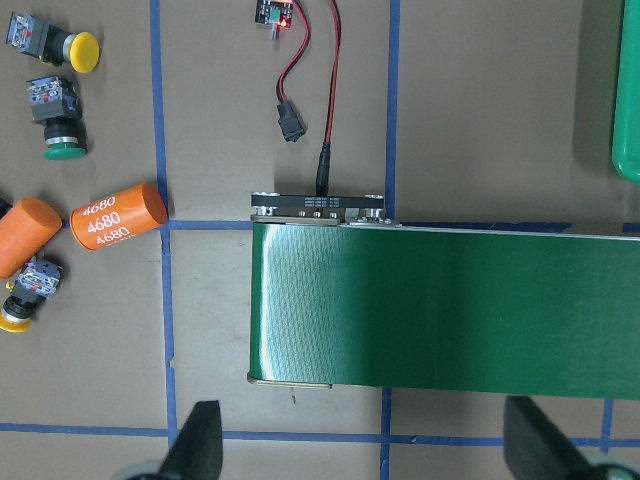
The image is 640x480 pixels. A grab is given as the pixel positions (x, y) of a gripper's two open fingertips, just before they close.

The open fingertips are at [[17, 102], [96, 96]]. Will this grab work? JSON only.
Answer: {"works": true}

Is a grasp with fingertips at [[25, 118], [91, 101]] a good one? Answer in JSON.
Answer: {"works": true}

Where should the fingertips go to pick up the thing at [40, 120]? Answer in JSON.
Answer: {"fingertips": [[34, 126], [87, 114]]}

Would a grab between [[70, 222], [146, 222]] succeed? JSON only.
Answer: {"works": false, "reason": "finger_hits_object"}

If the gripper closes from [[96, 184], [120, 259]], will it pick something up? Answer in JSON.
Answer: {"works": true}

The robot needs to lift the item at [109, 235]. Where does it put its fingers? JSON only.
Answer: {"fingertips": [[111, 185], [136, 246]]}

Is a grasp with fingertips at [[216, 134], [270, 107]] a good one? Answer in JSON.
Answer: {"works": false, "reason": "misses"}

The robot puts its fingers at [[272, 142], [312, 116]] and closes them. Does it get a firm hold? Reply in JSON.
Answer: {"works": true}

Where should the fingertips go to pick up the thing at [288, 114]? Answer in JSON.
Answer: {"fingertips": [[271, 130], [307, 112]]}

